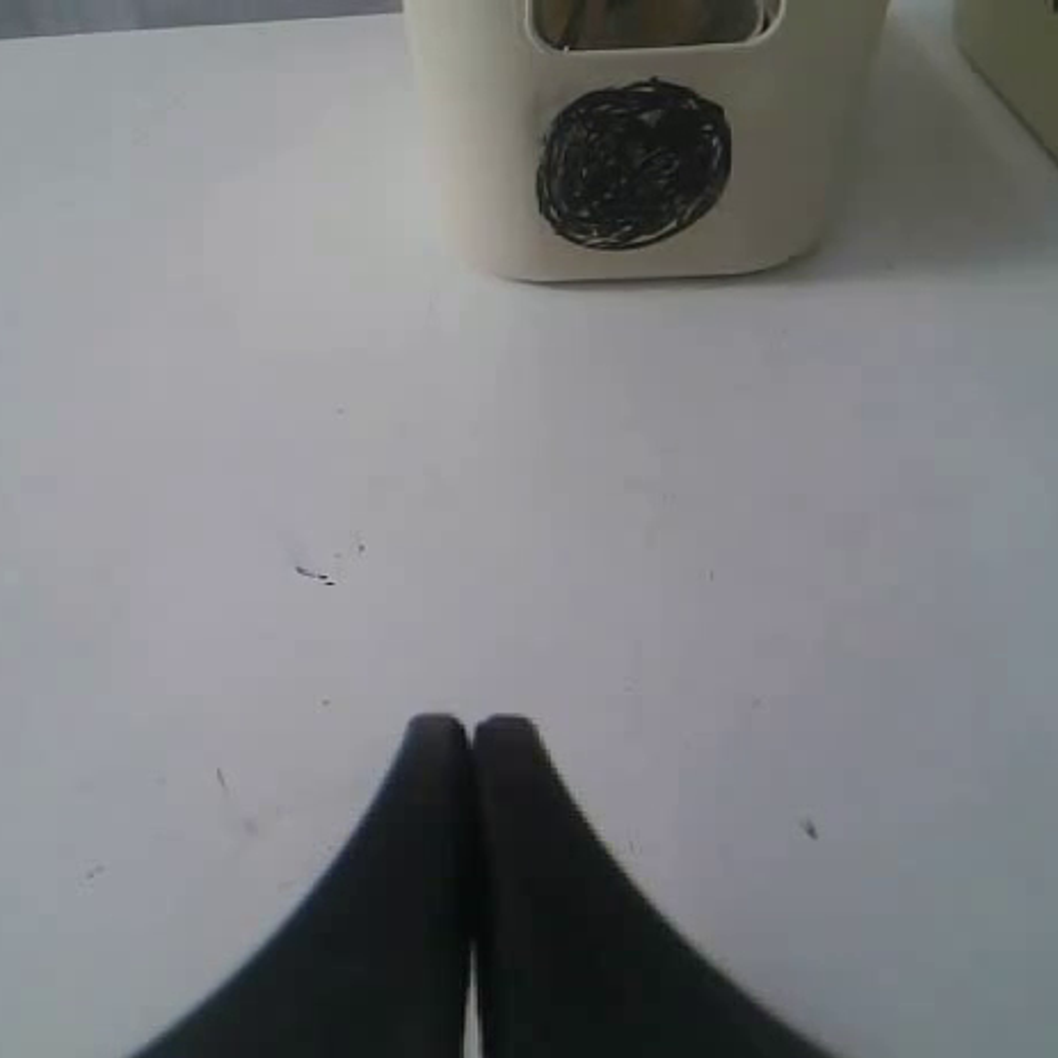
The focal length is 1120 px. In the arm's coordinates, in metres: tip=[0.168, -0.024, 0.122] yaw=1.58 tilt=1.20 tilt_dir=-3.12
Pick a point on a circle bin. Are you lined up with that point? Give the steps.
Circle bin: at (643, 161)
Going straight down, the gripper lands: below the image
Error right in the image ≈ 0.056 m
Error up in the image ≈ 0.275 m
Image right, in the arm's axes = (cos(yaw), sin(yaw)) = (cos(1.58), sin(1.58)) = (-0.009, 1.000)
Image up, in the arm's axes = (-sin(yaw), cos(yaw)) = (-1.000, -0.009)
Move = error right · image right + error up · image up = 0.056 · (-0.009, 1.000) + 0.275 · (-1.000, -0.009) = (-0.276, 0.054) m
Goal = tip + move = (0.168, -0.024) + (-0.276, 0.054) = (-0.108, 0.030) m
Length of the move = √((-0.276)² + 0.054²) = 0.281 m
Lined up (within 0.02 m)? 0.281 ≥ 0.02, so no
